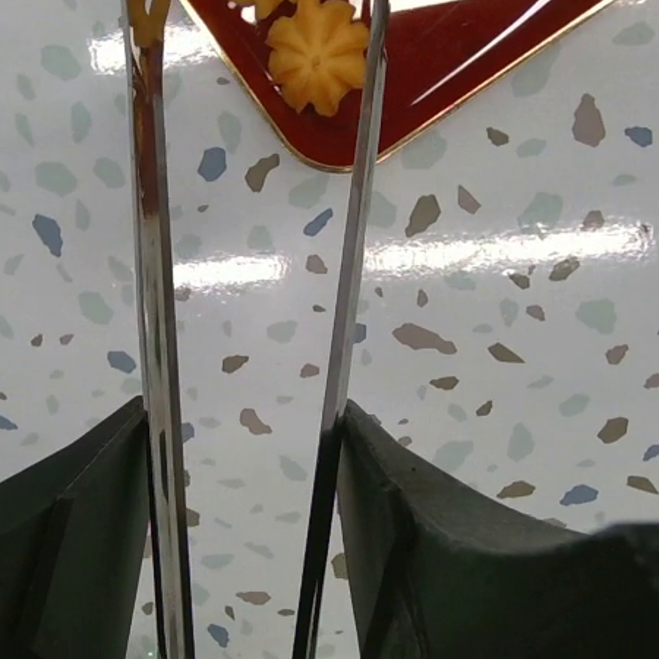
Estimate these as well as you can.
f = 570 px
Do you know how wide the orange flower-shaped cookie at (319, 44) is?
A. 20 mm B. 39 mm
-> B
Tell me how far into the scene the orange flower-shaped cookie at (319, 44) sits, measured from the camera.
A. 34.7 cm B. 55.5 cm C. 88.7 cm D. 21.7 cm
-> D
